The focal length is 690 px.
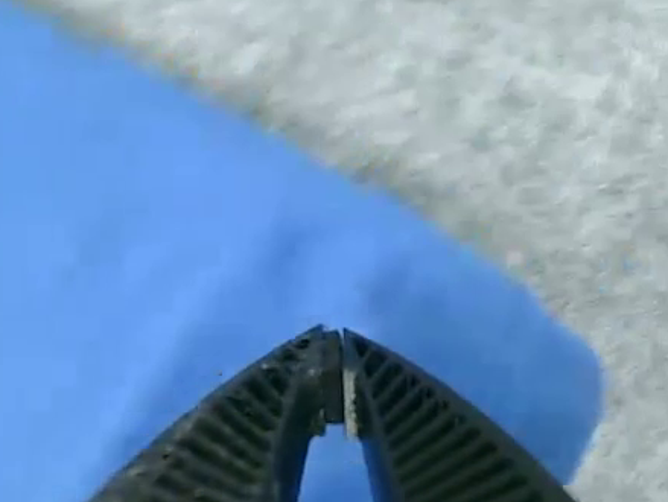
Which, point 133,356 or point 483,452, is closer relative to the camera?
point 483,452

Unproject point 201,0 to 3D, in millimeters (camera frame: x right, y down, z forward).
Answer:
(-29, -55, 156)

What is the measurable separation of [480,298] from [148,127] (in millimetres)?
85

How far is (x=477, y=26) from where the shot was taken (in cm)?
15.6

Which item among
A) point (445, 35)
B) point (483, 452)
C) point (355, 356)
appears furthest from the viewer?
point (445, 35)

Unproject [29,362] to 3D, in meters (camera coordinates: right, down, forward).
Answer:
(-0.071, 0.026, 0.168)

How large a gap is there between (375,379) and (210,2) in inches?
3.65

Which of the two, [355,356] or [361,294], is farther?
[361,294]

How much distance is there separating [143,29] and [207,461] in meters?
0.102

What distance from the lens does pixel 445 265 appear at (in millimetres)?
161

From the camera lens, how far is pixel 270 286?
0.164m

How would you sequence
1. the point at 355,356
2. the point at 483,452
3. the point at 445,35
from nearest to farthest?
the point at 483,452
the point at 355,356
the point at 445,35

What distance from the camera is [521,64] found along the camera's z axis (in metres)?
0.158

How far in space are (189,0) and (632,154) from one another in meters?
0.109

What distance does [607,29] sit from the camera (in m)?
0.156

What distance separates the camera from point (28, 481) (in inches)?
6.84

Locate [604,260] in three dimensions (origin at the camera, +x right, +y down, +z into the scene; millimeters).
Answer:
(68, 2, 169)

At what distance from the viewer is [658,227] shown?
167 mm

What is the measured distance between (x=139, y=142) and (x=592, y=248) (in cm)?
11.1

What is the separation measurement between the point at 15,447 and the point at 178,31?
106 millimetres

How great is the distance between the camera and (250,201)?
16.0 cm

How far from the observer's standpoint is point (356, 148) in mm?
164
